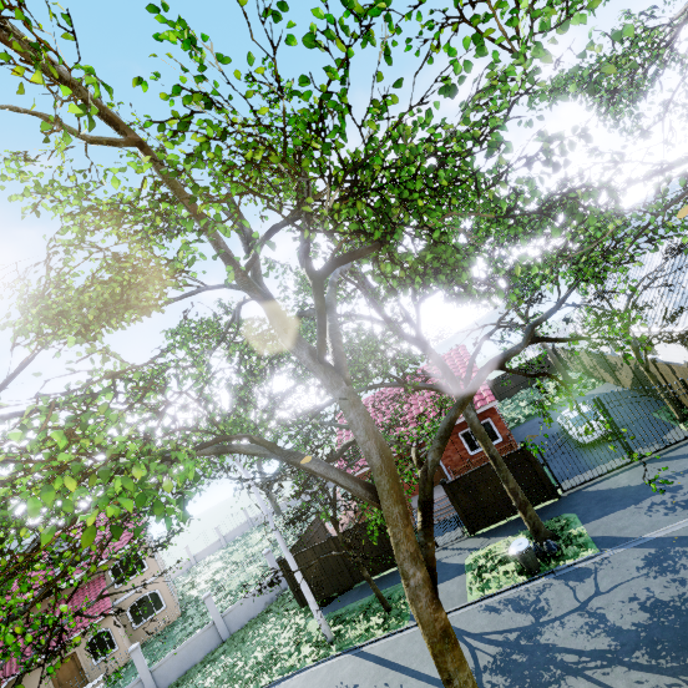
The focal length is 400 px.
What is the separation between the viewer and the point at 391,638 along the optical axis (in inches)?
548

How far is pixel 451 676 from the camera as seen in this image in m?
5.50

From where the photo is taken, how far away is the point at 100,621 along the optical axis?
25.9 metres

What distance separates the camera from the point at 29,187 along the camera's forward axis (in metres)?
6.14

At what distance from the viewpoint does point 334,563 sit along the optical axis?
62.5 ft

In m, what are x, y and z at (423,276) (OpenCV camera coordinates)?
(3.03, -2.58, 15.07)

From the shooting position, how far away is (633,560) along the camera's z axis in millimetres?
11193

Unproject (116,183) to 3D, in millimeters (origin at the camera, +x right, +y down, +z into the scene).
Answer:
(-2128, -1503, 3784)

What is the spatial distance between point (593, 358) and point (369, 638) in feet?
72.0

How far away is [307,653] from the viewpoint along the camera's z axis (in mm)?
15604

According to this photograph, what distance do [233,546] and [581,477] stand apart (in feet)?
120

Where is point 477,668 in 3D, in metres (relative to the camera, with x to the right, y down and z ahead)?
(3.60, 8.69, 10.65)

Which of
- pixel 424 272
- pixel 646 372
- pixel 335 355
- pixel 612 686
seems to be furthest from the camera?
pixel 646 372

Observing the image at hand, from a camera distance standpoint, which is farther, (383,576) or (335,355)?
(383,576)

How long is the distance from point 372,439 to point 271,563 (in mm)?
20924

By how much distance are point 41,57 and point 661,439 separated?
20084mm

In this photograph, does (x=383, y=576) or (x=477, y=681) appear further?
(x=383, y=576)

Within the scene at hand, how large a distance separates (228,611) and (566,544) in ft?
58.5

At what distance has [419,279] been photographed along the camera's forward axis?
5553 mm

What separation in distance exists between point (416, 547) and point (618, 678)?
677 cm

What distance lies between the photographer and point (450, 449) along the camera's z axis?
22823 mm

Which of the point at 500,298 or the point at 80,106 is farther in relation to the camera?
the point at 500,298

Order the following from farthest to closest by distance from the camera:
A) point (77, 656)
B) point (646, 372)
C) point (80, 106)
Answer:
point (77, 656) > point (646, 372) > point (80, 106)
